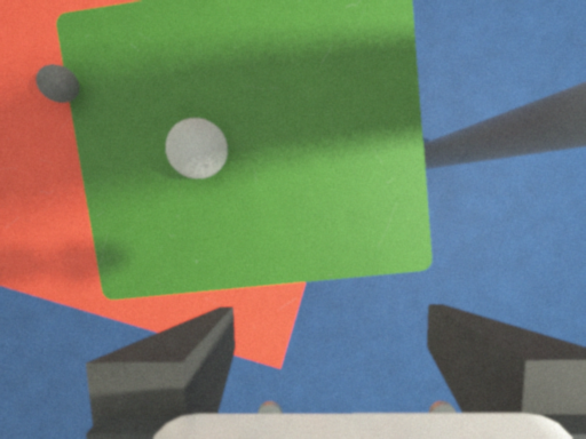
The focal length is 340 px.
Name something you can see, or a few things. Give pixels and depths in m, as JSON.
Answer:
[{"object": "ball", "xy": [196, 148], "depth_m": 0.329}]

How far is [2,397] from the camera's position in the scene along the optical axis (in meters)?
1.298

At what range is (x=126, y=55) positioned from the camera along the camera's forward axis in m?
0.385

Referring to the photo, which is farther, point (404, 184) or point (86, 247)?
point (86, 247)

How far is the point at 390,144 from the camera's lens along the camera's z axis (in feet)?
1.239

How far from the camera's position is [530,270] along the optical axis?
113.4 cm

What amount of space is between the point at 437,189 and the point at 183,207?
3.130 ft

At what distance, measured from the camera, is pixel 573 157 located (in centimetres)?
109.0

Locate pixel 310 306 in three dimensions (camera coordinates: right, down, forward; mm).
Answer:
(63, 309, 1191)

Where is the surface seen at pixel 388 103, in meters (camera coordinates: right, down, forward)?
(0.106, -0.129, 0.373)

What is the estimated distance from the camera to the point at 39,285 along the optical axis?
0.420 metres

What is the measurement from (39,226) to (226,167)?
24.3 centimetres

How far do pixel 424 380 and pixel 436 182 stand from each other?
2.288 ft

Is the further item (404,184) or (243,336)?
(243,336)

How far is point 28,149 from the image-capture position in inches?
15.86

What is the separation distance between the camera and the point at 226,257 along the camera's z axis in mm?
402

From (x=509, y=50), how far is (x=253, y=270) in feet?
3.800

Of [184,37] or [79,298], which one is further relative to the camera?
[79,298]
